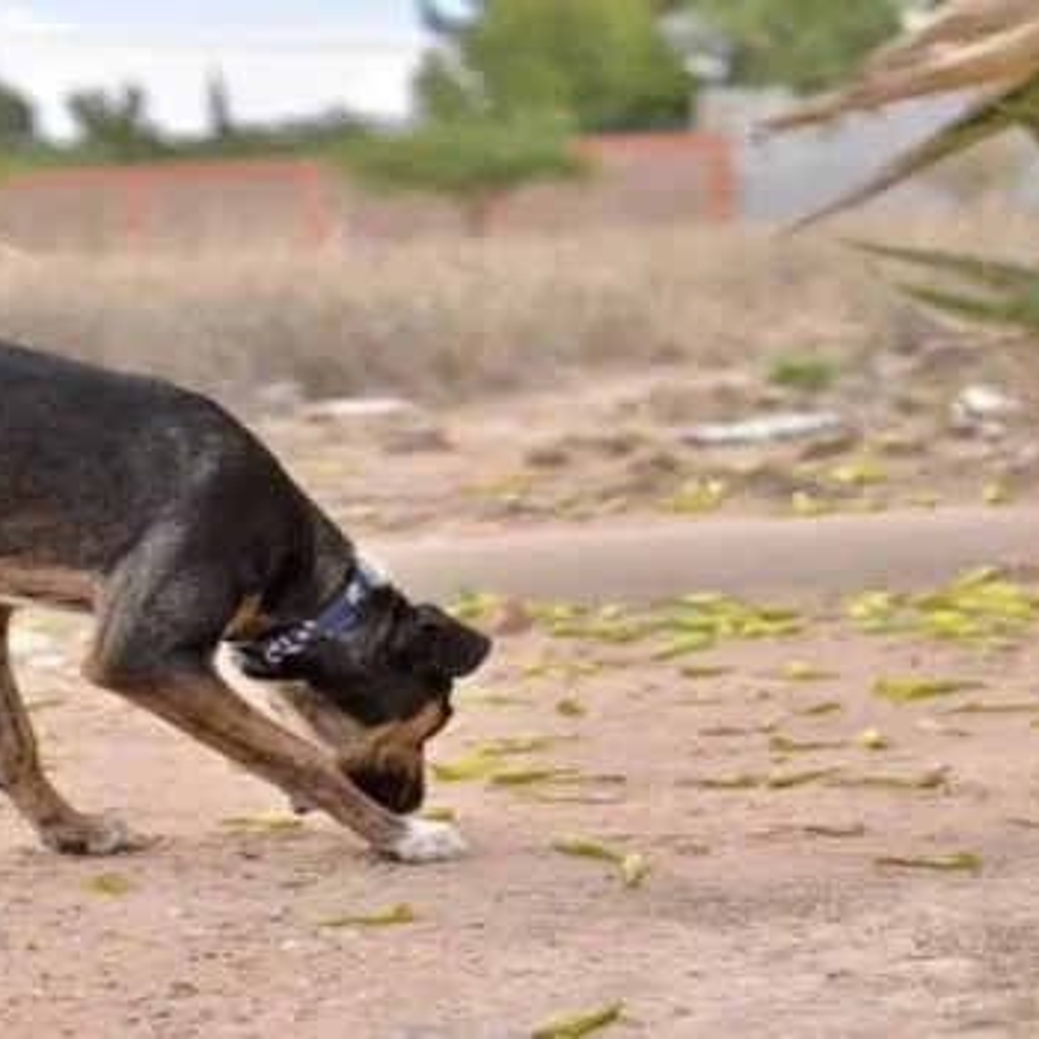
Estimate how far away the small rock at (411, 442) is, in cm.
1233.6
